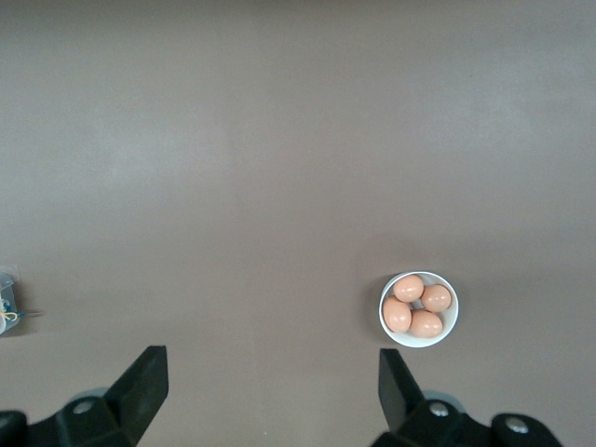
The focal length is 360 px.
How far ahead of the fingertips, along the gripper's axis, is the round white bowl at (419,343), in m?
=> Something like 0.363 m.
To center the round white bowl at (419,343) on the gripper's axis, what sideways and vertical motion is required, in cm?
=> The gripper should go 19.5 cm right and 16.3 cm down.
